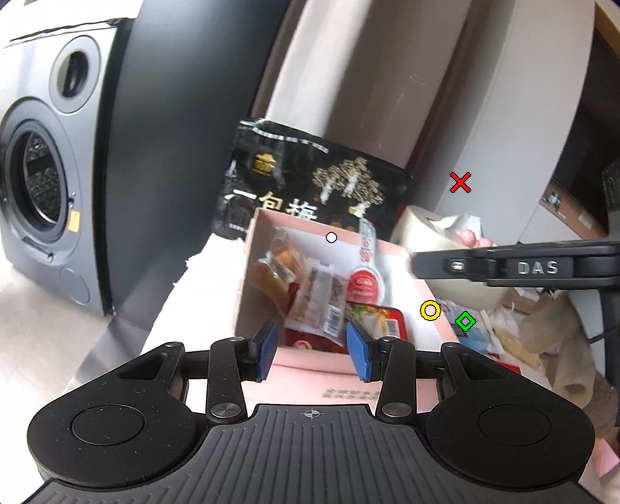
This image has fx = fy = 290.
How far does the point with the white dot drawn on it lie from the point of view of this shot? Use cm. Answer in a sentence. I'd estimate 34.5 centimetres.
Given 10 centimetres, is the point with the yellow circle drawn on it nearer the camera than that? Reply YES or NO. NO
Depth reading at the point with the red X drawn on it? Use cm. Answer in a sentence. It's 94.1 centimetres away.
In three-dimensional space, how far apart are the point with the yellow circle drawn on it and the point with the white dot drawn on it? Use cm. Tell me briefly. 14.2 centimetres
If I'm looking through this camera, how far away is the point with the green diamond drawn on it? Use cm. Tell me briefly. 35.9 centimetres.
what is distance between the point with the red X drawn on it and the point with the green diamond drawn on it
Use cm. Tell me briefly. Around 76.0 centimetres.
